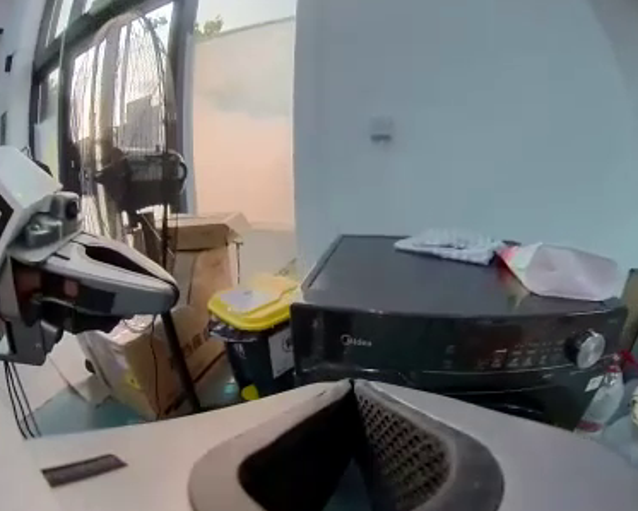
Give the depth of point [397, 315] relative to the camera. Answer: 34.9 centimetres
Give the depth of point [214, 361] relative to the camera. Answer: 140.3 centimetres
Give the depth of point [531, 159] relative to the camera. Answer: 82.2 centimetres
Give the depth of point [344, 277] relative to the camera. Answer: 48.6 centimetres
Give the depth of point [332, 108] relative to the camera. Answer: 100.4 centimetres
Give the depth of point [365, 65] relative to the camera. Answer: 91.3 centimetres
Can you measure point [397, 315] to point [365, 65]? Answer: 103.3 centimetres
